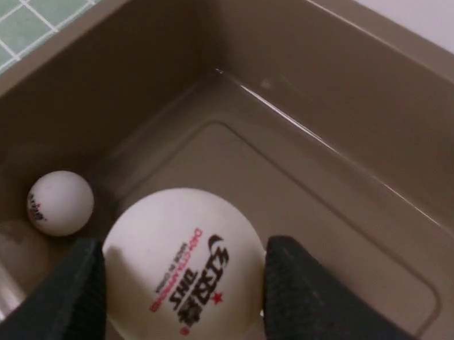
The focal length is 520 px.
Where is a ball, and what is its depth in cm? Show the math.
Location: (59, 195)
Endpoints: (27, 203), (93, 203)
Apparent size = 93 - 27 = 66 px
True size ~ 4.1 cm
Depth = focal length * true size / apparent size = 520 * 4.1 / 66 = 32.3 cm
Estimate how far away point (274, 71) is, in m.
0.36
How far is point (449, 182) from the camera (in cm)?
30.3
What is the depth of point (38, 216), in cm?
31.9
